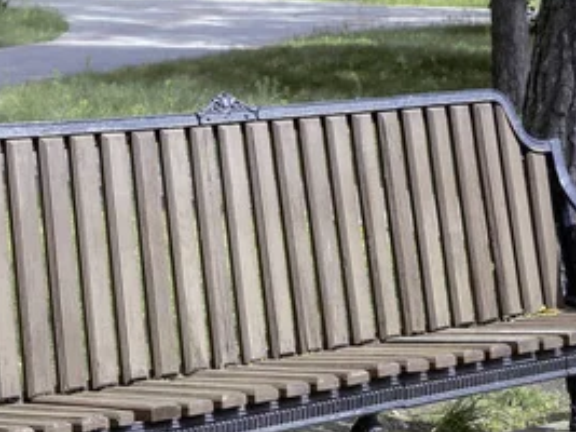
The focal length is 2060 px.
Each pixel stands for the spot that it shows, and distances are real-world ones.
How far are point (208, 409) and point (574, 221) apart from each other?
2362mm

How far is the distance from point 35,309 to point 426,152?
178cm

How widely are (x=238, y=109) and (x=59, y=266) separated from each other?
894 mm

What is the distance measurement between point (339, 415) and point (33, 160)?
1139mm

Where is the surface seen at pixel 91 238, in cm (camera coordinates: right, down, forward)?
(-57, 7, 597)

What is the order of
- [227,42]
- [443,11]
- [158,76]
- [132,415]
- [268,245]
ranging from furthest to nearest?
[443,11]
[227,42]
[158,76]
[268,245]
[132,415]

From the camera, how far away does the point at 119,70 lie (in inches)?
895

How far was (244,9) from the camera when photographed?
37576mm

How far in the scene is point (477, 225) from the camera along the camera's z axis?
7.19m

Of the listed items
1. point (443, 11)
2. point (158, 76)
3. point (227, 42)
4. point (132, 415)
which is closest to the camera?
point (132, 415)

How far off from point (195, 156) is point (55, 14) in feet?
87.7

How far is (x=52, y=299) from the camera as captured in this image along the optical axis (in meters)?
5.90

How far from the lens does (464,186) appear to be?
23.5 ft

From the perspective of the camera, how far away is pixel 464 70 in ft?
77.8

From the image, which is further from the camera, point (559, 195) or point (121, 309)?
point (559, 195)

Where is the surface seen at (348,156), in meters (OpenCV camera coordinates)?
(0.20, -0.20, 6.76)

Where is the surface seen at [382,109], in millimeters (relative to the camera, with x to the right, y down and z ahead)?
(320, -360, 6926)

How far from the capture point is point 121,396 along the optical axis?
18.8ft

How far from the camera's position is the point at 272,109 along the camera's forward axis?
653 cm

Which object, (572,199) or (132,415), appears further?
(572,199)

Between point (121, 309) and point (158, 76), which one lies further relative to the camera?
point (158, 76)

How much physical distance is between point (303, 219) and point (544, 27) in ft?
7.58

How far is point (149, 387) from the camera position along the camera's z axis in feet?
19.4
